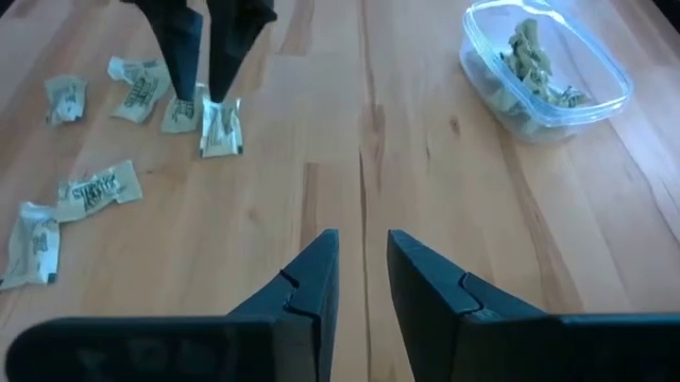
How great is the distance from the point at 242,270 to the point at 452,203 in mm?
157

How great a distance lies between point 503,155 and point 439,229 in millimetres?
92

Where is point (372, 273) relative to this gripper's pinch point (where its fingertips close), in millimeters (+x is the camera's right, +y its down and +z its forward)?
(13, 37, 119)

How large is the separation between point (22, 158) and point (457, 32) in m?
0.409

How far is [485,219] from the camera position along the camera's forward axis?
0.252 metres

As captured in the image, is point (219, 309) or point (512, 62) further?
point (512, 62)

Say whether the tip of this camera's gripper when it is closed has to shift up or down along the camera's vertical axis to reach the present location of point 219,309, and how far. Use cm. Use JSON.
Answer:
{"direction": "down", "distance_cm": 5.6}

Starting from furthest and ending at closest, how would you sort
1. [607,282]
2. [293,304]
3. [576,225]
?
[576,225]
[607,282]
[293,304]

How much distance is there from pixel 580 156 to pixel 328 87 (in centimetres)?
22.3

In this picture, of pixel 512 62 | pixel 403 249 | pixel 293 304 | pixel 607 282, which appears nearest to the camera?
pixel 293 304

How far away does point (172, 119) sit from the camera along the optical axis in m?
0.286

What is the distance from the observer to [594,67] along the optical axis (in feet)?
1.131

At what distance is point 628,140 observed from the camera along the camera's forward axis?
297 millimetres

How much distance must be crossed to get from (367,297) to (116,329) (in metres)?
0.199

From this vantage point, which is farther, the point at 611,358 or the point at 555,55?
the point at 555,55

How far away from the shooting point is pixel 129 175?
0.839 feet

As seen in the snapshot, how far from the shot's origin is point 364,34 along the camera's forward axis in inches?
14.03

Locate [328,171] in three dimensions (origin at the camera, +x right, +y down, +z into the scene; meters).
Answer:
(-0.006, -0.014, 0.268)

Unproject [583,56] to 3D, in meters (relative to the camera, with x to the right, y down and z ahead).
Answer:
(0.256, -0.138, 0.354)

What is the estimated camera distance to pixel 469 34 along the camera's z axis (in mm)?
298

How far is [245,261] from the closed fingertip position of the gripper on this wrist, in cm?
14.2

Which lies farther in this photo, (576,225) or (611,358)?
(576,225)

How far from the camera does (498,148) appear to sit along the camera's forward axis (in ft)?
0.942

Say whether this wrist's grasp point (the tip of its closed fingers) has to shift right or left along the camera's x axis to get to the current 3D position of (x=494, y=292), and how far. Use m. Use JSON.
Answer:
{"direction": "right", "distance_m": 0.020}

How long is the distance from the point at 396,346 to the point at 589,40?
0.297 metres

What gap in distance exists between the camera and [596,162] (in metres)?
0.282

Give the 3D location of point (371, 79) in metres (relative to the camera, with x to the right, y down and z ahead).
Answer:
(0.032, -0.104, 0.323)
